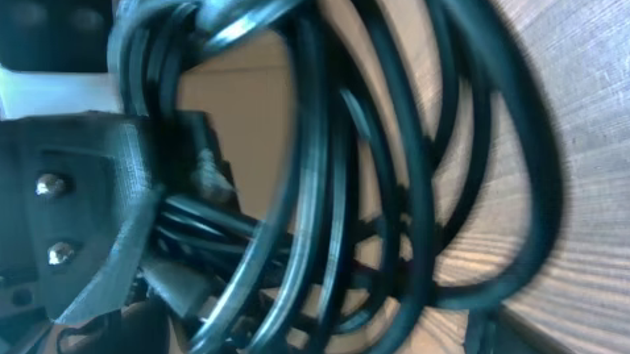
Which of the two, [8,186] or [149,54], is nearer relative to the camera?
[149,54]

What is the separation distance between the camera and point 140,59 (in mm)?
104

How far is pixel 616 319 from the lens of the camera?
19.9 cm

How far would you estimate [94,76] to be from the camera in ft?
0.529

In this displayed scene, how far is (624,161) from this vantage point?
0.181 metres

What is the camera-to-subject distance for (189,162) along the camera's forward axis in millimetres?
99

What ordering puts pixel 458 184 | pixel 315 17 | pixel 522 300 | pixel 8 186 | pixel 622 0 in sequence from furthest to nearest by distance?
pixel 458 184 > pixel 522 300 > pixel 622 0 > pixel 8 186 > pixel 315 17

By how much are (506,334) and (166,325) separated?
6.8 centimetres

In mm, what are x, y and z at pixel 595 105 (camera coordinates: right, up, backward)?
(130, 33, -193)

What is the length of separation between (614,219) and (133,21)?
209 millimetres

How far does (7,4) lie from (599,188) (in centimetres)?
25.3

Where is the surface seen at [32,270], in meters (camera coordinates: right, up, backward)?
(-0.088, -0.029, -0.135)

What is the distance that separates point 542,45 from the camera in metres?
0.223

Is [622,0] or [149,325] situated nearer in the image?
[149,325]

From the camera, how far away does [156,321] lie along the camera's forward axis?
0.086 metres

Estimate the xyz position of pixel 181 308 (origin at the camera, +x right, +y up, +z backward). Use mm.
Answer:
(-30, -30, -98)

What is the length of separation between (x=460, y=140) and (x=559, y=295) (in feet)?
0.449

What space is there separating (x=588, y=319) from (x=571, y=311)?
0.040 feet

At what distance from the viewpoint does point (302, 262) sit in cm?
7.9

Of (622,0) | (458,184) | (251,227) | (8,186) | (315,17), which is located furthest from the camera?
(458,184)

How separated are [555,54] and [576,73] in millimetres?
18

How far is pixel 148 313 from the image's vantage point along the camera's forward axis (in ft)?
0.278

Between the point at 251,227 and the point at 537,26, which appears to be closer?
the point at 251,227
